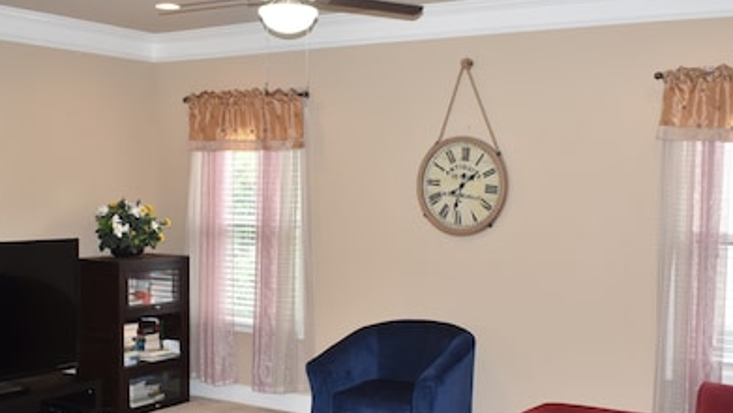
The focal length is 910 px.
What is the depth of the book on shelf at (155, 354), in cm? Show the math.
Edge pixels: (137, 356), (180, 354)
Real size ≈ 30.8 cm
Size in the image = sqrt((180 - 137)^2 + (356 - 354)^2) = 43 px
Depth = focal length * real size / size in the image = 910 * 30.8 / 43 = 651.8 cm
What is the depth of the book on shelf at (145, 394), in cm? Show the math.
Edge pixels: (128, 394), (165, 394)
Real size ≈ 26.4 cm
Size in the image = 165 - 128 = 37 px
Depth = focal length * real size / size in the image = 910 * 26.4 / 37 = 649.3 cm
